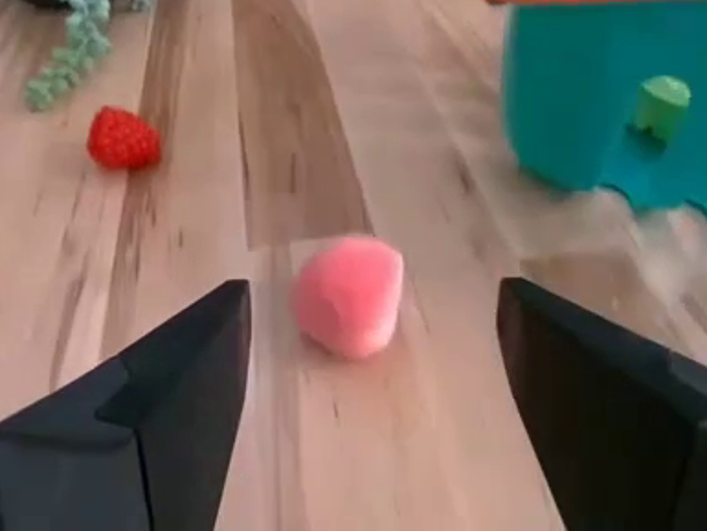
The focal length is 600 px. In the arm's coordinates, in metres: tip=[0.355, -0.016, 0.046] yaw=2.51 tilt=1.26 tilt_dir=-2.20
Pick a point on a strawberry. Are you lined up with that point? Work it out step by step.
Strawberry: pixel (123, 138)
Where the gripper would land if lowered straight down: (370, 458)
Gap right in the image: about -0.087 m
Gap up in the image: about 0.114 m
Image right, in the arm's axes = (cos(yaw), sin(yaw)) = (cos(2.51), sin(2.51)) = (-0.807, 0.590)
Image up, in the arm's axes = (-sin(yaw), cos(yaw)) = (-0.590, -0.807)
Move = gap right * image right + gap up * image up = -0.087 * (-0.807, 0.590) + 0.114 * (-0.590, -0.807) = (0.003, -0.143) m
New position = tip + move = (0.355, -0.016) + (0.003, -0.143) = (0.358, -0.159) m
Distance to move = sqrt(0.003^2 + (-0.143)^2) = 0.143 m
Lined up (within 0.02 m)? 0.143 >= 0.02, so no
